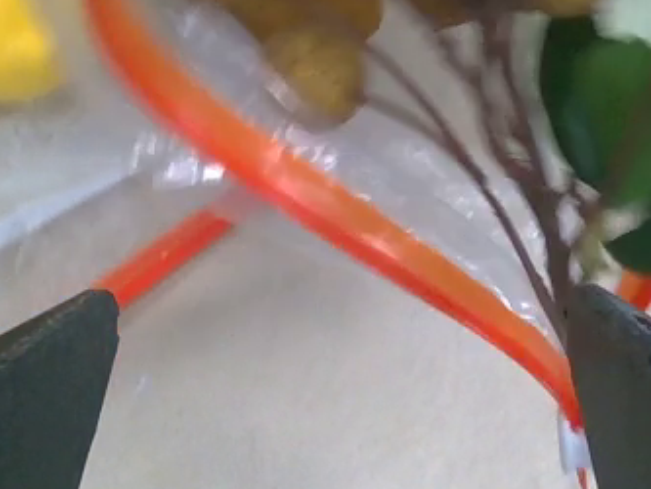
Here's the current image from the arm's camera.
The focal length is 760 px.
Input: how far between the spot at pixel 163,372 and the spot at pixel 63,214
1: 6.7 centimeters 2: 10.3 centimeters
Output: 1
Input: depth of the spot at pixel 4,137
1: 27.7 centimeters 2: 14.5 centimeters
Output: 1
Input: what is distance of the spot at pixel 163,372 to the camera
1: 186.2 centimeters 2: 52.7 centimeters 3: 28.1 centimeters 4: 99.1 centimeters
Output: 3
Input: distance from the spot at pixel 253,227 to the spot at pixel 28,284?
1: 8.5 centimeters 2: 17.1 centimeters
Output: 1
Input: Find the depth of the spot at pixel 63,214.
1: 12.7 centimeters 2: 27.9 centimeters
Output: 2
